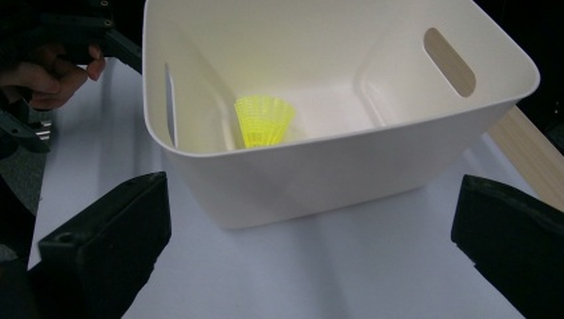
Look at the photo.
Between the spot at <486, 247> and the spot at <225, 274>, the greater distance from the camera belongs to the spot at <225, 274>.
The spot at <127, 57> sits 24.1 cm from the camera.
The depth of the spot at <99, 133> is 33.3 cm.
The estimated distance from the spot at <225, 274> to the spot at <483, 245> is 22.4 cm.
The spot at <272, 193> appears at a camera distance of 20.8 cm.
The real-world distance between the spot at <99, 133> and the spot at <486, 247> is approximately 37.3 cm.
